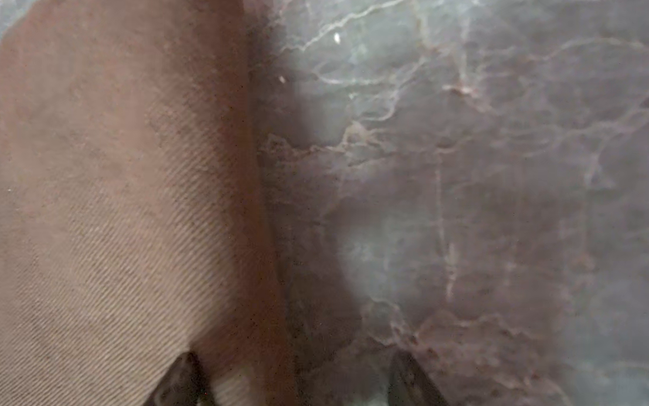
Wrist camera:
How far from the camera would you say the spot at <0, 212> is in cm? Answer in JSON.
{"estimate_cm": 13}

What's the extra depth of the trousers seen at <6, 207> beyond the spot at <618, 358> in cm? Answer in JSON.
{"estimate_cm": 4}

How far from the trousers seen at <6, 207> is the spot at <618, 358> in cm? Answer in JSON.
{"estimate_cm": 18}

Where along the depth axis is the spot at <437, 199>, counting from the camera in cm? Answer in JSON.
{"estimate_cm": 10}

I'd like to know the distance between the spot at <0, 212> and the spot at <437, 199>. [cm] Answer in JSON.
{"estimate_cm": 14}

